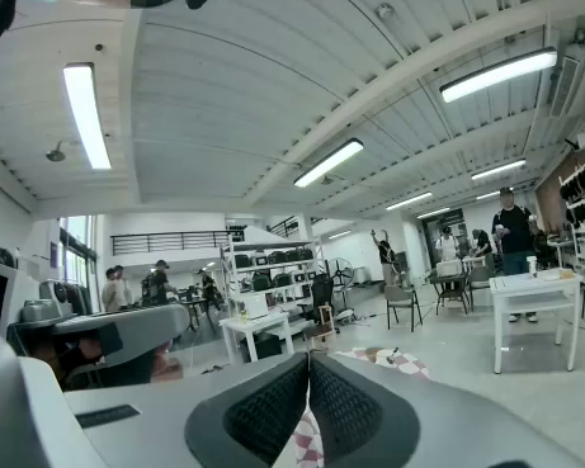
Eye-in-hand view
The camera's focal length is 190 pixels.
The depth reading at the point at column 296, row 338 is 3.23 m.
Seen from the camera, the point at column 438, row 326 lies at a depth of 2.25 m.
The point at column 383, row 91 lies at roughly 1.47 m from the camera.
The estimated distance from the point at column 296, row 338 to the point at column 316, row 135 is 3.29 m.
